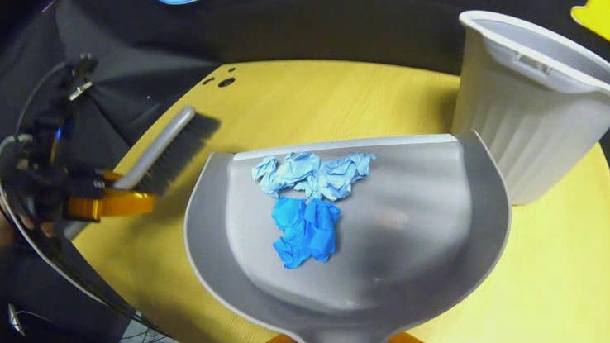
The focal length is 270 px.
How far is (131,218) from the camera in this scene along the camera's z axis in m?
0.45

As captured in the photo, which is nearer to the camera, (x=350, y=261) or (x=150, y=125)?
(x=350, y=261)

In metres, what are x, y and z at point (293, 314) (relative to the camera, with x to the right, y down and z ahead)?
(-0.009, 0.090, 0.128)

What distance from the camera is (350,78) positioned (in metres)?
0.60

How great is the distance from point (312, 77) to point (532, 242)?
0.61 m

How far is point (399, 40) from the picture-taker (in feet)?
1.74

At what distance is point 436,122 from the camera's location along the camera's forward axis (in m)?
0.43

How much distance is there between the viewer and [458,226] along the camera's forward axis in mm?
142

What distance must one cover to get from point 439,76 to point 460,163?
0.51m

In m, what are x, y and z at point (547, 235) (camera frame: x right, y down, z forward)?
(0.335, 0.086, 0.242)

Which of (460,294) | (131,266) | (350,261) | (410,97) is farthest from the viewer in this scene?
(410,97)

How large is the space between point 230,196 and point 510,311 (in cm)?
33.5

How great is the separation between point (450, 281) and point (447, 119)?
0.41 meters

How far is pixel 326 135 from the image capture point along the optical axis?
1.508 ft

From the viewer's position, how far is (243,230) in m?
0.18

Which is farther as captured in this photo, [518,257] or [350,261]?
[518,257]

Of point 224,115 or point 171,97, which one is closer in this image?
point 224,115

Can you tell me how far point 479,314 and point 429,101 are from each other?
0.45m

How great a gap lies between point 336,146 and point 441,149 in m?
0.08

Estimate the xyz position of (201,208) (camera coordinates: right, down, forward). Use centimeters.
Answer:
(-7.4, 2.7, 17.7)

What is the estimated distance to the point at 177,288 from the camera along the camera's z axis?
12.68 inches

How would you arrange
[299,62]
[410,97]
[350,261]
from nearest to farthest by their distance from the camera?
[350,261], [410,97], [299,62]

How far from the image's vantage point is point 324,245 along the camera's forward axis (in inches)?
6.27
